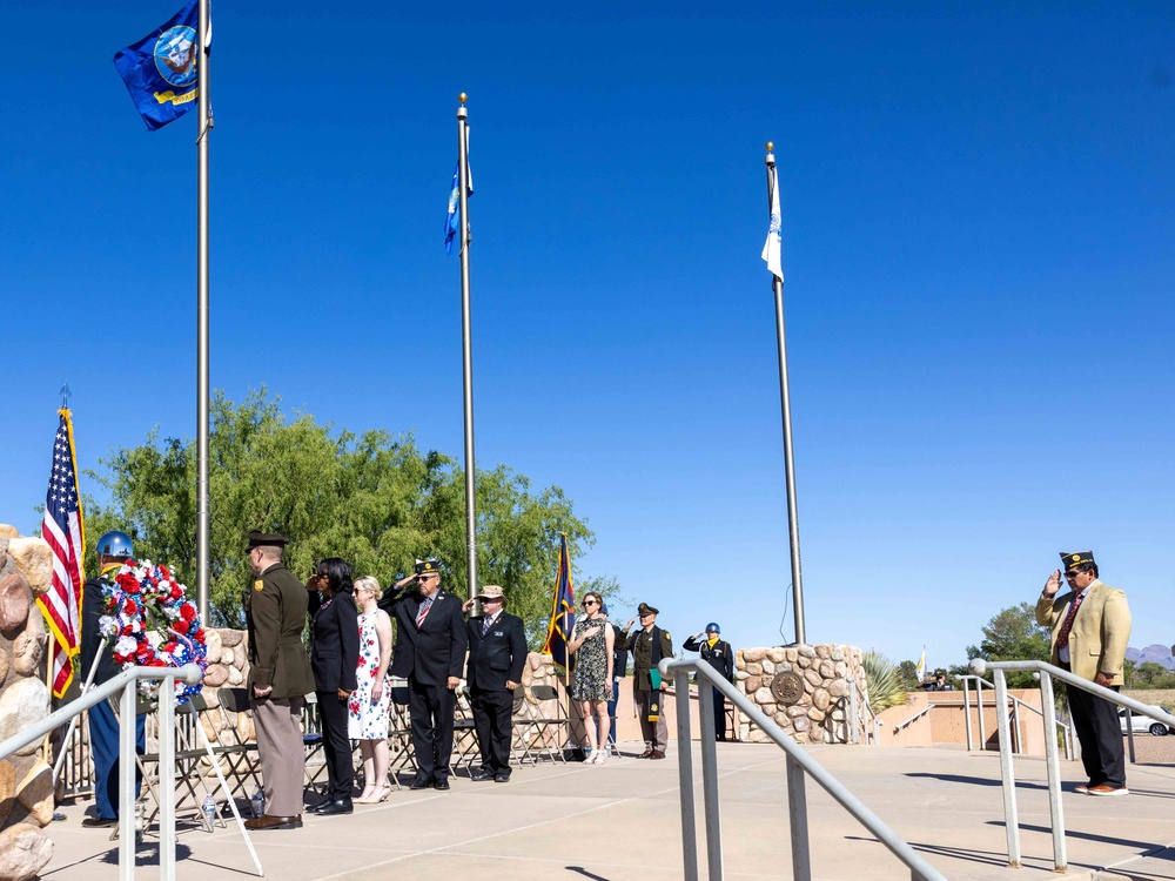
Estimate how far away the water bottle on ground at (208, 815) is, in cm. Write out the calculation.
Opposite edges: (208, 793), (208, 832)
Real size ≈ 25.8 cm
Apparent size = 832 - 793 = 39 px
Focal length ≈ 1210 px
Distance from the camera = focal length × real size / apparent size = 1210 × 25.8 / 39 = 800.5 cm
